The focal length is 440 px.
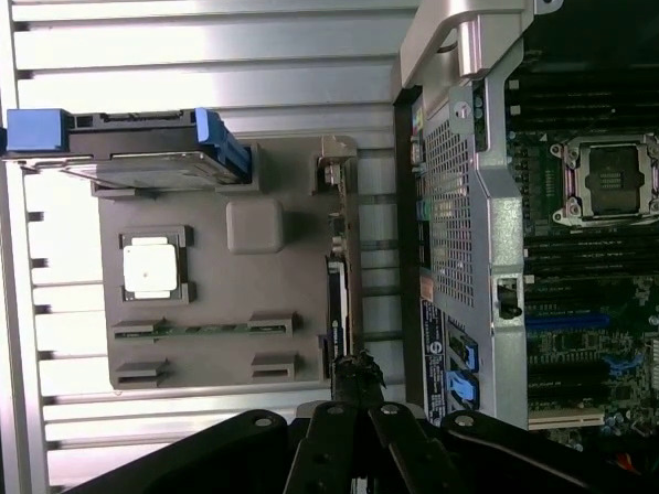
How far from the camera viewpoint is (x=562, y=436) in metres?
0.365

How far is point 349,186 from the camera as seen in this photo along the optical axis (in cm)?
37.1

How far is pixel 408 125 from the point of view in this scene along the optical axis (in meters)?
0.354

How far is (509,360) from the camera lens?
0.211 meters

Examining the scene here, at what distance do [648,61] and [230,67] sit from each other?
342 mm

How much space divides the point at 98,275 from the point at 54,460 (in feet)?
0.556

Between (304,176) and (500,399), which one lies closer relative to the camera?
(500,399)

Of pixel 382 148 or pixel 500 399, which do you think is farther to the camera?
pixel 382 148

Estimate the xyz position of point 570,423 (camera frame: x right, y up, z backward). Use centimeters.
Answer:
(19.9, -14.7, -35.5)

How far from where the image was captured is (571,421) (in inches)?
13.97

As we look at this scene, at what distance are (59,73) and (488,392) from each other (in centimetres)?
41.1

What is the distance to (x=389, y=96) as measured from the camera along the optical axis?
1.213 ft

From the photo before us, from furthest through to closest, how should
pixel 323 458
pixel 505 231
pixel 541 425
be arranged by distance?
pixel 541 425 > pixel 505 231 > pixel 323 458

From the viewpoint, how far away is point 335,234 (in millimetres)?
306

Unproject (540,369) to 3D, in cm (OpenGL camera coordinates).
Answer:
(18.0, -10.5, -36.6)

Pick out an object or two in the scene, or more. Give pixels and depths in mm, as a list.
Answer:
- gpu (336,296): 297 mm
- computer case (490,253): 209 mm

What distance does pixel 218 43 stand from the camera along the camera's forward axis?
367 mm

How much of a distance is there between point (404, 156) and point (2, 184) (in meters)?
0.342
